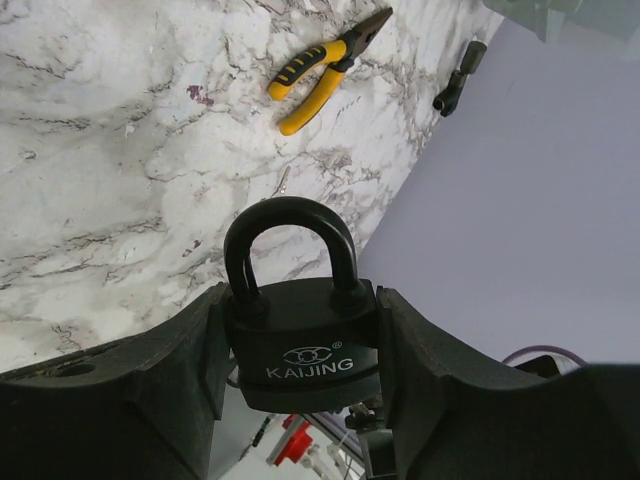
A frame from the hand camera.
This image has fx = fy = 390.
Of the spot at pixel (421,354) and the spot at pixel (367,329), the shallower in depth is the spot at pixel (421,354).
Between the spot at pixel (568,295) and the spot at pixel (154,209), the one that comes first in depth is the spot at pixel (154,209).
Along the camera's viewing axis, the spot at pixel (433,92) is 609 millimeters out.
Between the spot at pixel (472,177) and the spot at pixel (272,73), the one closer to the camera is the spot at pixel (272,73).
